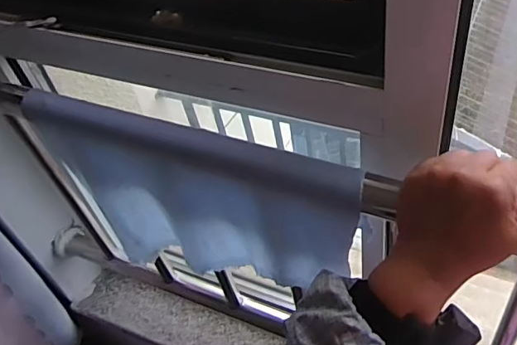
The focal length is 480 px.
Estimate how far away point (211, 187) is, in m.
0.537
